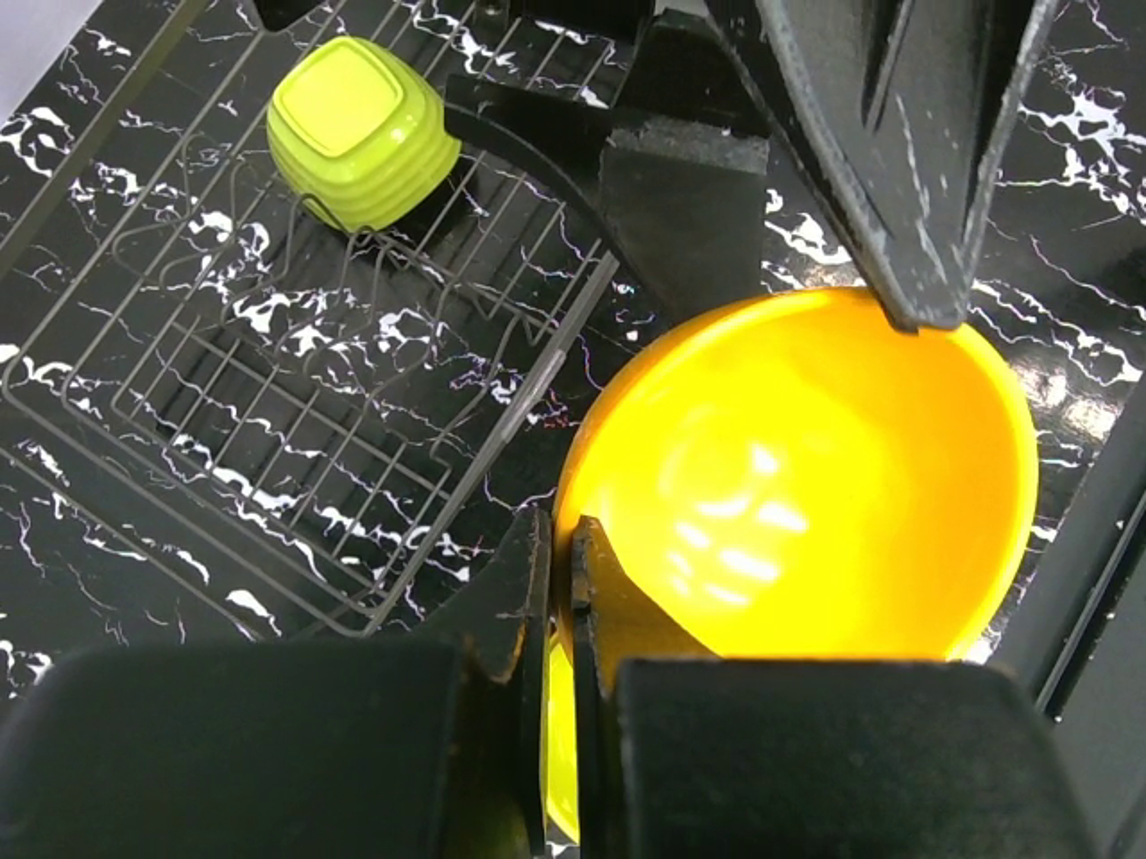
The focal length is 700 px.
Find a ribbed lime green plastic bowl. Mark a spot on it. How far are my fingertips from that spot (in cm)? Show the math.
Where the fingertips would meet: at (566, 526), depth: about 14.9 cm
Ribbed lime green plastic bowl: at (355, 124), depth: about 37.3 cm
Forward = object depth - fingertip depth = 37.3 - 14.9 = 22.4 cm
Right of the fingertips: about -11.7 cm
Down from the fingertips: about -18.7 cm
Total distance = sqrt(forward^2 + right^2 + down^2) = sqrt(22.4^2 + (-11.7)^2 + (-18.7)^2) = 31.4 cm
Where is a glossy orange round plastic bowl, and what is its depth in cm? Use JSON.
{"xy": [810, 475], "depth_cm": 18.0}
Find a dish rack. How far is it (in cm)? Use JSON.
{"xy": [299, 389], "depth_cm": 42.1}
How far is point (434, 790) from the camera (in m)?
0.03
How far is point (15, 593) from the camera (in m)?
0.41
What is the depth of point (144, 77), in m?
0.47
